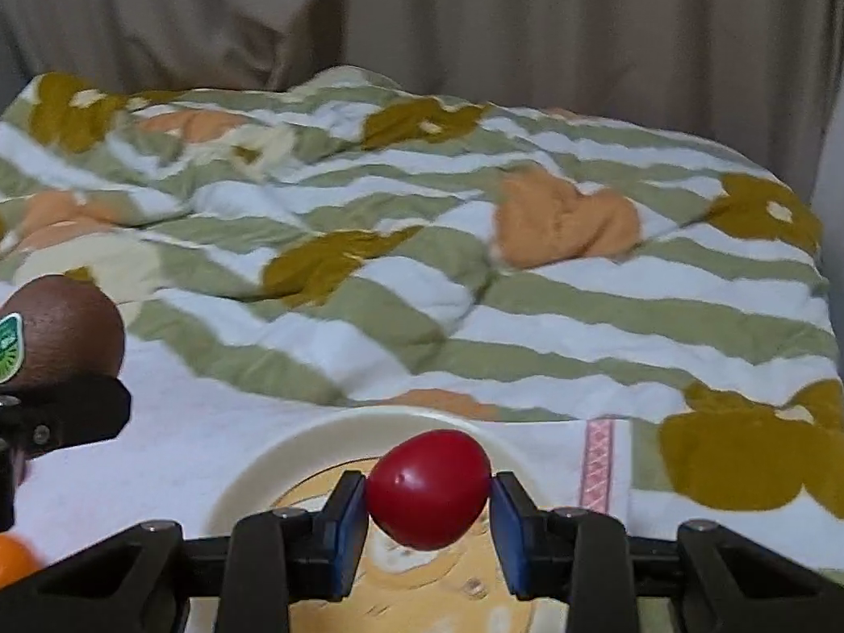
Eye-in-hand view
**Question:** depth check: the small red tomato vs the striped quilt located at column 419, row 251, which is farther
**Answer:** the striped quilt

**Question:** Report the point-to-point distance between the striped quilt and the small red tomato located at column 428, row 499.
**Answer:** approx. 64.5 centimetres

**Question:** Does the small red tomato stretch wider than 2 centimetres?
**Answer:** yes

